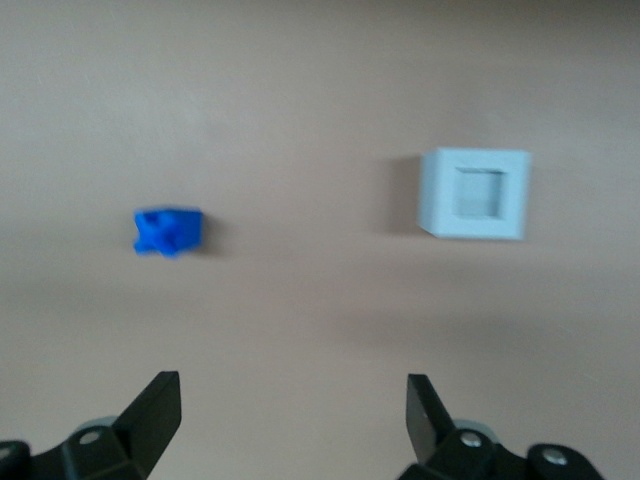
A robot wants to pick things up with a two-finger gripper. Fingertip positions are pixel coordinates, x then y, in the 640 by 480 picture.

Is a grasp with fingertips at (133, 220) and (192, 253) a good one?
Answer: Yes

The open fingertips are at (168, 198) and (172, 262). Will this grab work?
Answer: Yes

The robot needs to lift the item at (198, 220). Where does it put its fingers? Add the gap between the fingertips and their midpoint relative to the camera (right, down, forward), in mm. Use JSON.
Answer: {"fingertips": [[163, 199], [166, 261]], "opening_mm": 72, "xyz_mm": [-185, -11, 446]}

